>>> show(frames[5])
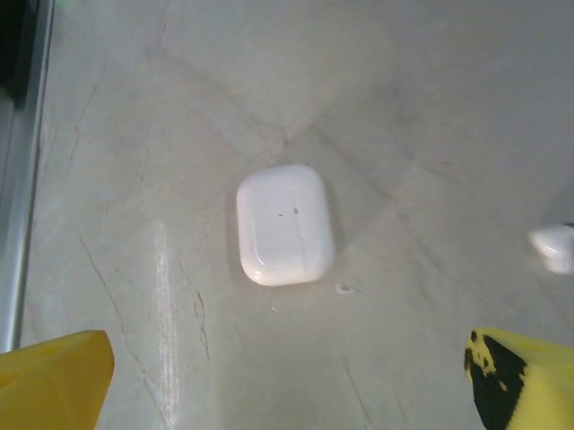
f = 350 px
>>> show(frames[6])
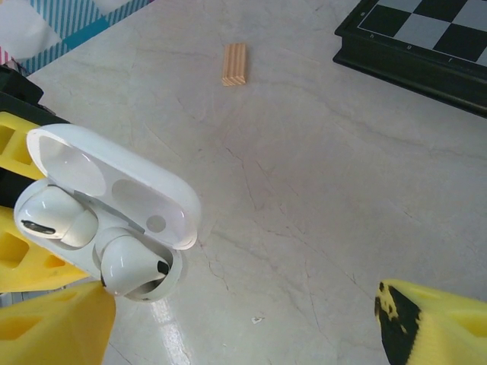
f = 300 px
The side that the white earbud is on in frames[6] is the left.
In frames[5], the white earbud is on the right.
